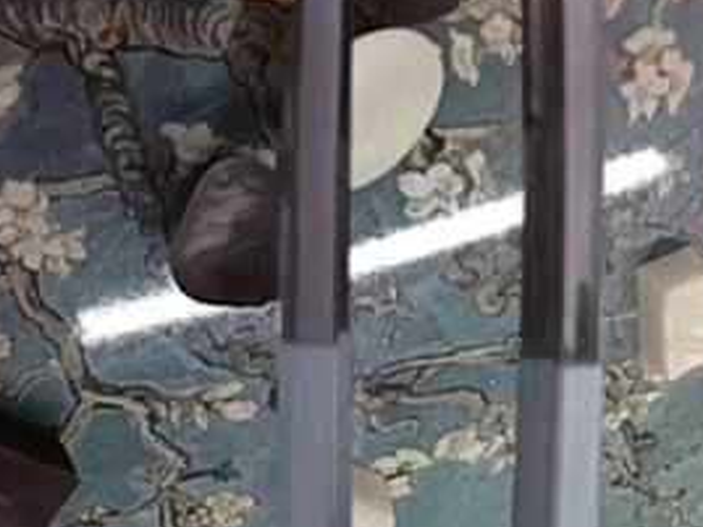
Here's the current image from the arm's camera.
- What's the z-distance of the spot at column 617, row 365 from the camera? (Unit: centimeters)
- It's 26.4cm away.
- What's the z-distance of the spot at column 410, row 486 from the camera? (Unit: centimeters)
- It's 26.1cm away.
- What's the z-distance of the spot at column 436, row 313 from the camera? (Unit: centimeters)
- It's 23.3cm away.
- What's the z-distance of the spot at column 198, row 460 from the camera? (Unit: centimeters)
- It's 23.4cm away.
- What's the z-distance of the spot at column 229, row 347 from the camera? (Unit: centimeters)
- It's 22.0cm away.
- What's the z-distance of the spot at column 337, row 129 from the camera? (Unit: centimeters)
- It's 6.3cm away.
